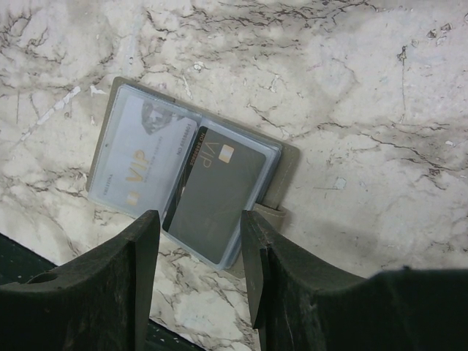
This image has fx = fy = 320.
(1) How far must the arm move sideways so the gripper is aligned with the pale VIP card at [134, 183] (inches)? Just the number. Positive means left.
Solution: +2
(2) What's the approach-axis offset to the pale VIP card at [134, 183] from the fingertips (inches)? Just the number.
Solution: 3
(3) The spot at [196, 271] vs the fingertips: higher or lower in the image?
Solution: lower
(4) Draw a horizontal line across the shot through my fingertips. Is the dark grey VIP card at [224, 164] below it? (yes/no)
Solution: no
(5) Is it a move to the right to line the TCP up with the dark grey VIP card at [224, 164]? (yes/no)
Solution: yes
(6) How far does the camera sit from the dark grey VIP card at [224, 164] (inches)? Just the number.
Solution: 9
